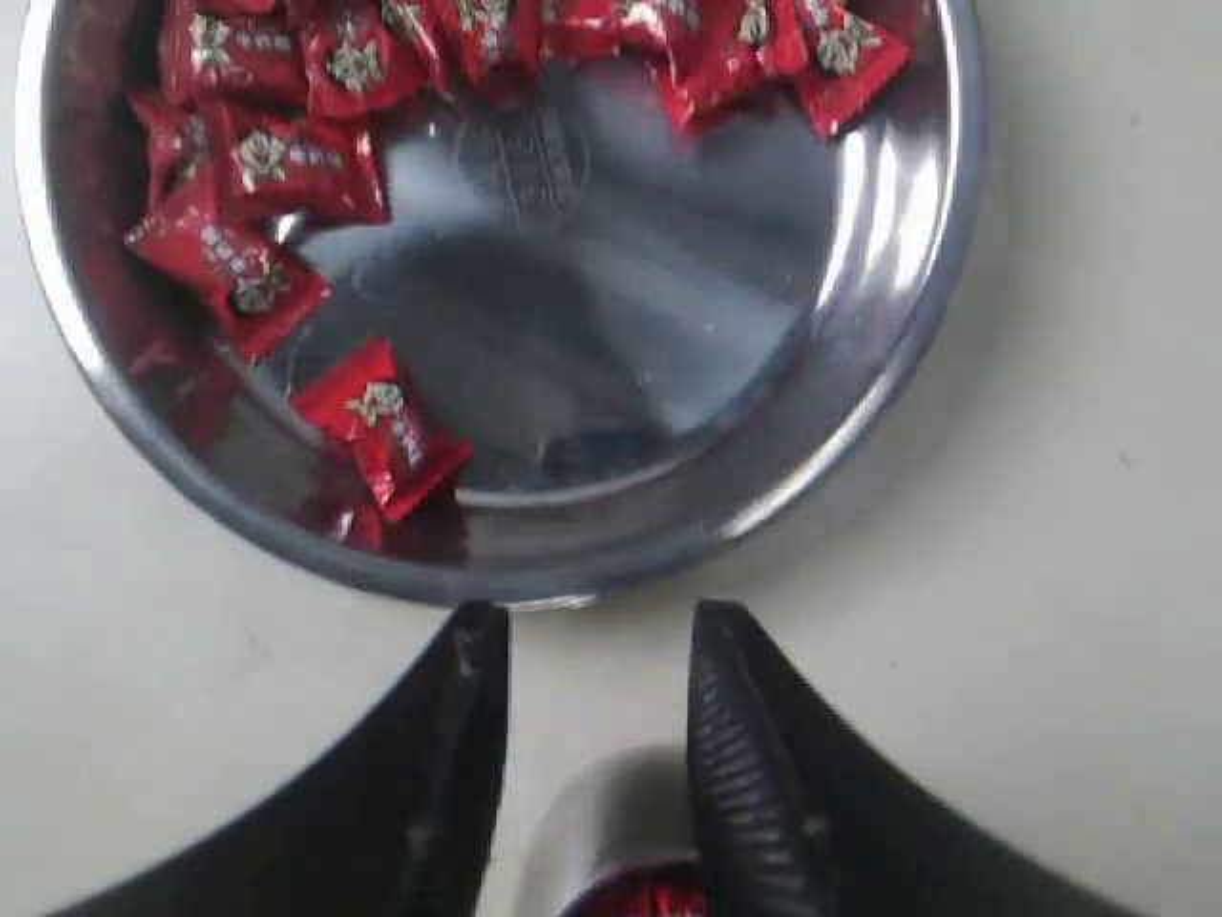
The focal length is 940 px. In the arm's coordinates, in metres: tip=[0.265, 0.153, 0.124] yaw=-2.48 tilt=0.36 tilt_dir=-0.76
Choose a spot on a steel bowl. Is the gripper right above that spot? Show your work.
Steel bowl: at (663, 323)
Where the gripper would land: (620, 558)
Offset right in the picture ≈ 0.010 m
Offset up in the picture ≈ 0.060 m
Picture right, in the arm's axes = (cos(yaw), sin(yaw)) = (cos(-2.48), sin(-2.48)) = (-0.789, -0.614)
Picture up, in the arm's axes = (-sin(yaw), cos(yaw)) = (0.614, -0.789)
Move = offset right * picture right + offset up * picture up = 0.010 * (-0.789, -0.614) + 0.060 * (0.614, -0.789) = (0.029, -0.053) m
Goal = tip + move = (0.265, 0.153) + (0.029, -0.053) = (0.294, 0.100) m
Length of the move = sqrt(0.029^2 + (-0.053)^2) = 0.060 m
Lined up (within 0.02 m)? 0.060 >= 0.02, so no
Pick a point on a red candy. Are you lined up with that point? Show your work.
Red candy: at (363, 405)
Where the gripper would land: (620, 558)
Offset right in the picture ≈ -0.068 m
Offset up in the picture ≈ 0.035 m
Picture right, in the arm's axes = (cos(yaw), sin(yaw)) = (cos(-2.48), sin(-2.48)) = (-0.789, -0.614)
Picture up, in the arm's axes = (-sin(yaw), cos(yaw)) = (0.614, -0.789)
Move = offset right * picture right + offset up * picture up = -0.068 * (-0.789, -0.614) + 0.035 * (0.614, -0.789) = (0.075, 0.014) m
Goal = tip + move = (0.265, 0.153) + (0.075, 0.014) = (0.340, 0.167) m
Length of the move = sqrt(0.075^2 + 0.014^2) = 0.076 m
Lined up (within 0.02 m)? 0.076 >= 0.02, so no
